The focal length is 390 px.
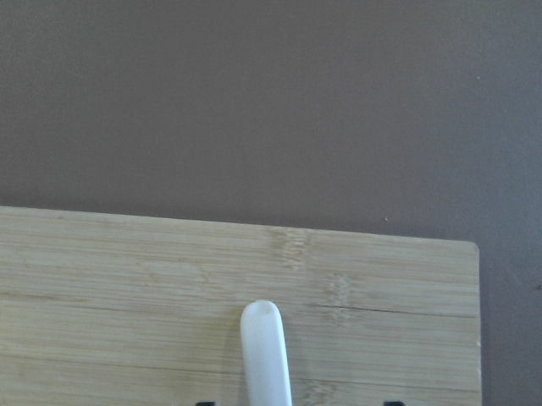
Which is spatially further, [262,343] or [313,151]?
[313,151]

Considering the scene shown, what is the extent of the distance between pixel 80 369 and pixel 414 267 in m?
0.15

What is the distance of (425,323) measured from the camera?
6.89 inches

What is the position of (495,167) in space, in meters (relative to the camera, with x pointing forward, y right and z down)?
(0.204, 0.116, -0.019)

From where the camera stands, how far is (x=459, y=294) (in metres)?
0.18

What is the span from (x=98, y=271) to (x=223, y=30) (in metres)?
0.14

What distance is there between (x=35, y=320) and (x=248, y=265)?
0.311 feet

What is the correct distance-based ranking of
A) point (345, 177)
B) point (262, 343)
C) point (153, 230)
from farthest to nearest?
point (345, 177), point (153, 230), point (262, 343)

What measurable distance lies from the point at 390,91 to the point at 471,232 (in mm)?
84

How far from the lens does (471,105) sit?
0.21 metres

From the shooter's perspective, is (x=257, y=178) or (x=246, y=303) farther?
(x=257, y=178)

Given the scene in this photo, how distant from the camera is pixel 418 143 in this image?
0.20 meters

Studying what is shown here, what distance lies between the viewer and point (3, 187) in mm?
194

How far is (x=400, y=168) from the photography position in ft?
0.66

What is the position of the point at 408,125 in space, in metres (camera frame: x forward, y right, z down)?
(0.207, 0.072, -0.042)

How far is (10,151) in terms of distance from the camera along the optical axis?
0.20 metres

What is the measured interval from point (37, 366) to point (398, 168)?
0.620ft

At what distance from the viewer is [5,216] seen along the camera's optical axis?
178mm

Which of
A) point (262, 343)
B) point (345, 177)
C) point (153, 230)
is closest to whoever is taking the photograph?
point (262, 343)

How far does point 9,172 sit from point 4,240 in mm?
39

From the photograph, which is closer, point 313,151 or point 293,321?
point 293,321

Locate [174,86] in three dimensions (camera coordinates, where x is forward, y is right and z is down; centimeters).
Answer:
(20.7, -5.1, -6.3)

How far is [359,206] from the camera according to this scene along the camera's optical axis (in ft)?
0.65
